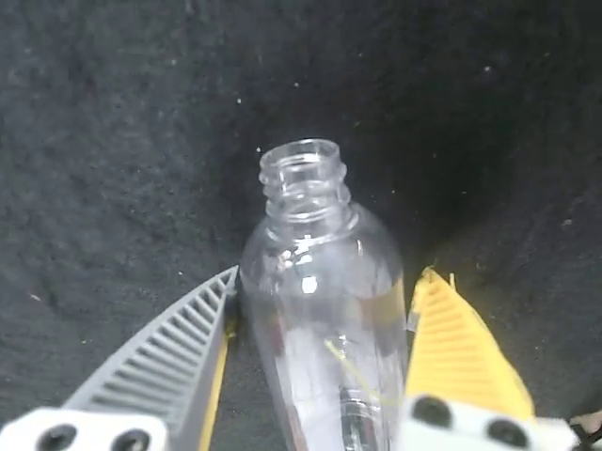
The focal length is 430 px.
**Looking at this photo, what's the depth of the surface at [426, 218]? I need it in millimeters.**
127 mm

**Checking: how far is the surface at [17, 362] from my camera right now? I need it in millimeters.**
144 mm

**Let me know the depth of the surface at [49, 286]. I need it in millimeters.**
131 mm

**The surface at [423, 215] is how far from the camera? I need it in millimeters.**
127 mm

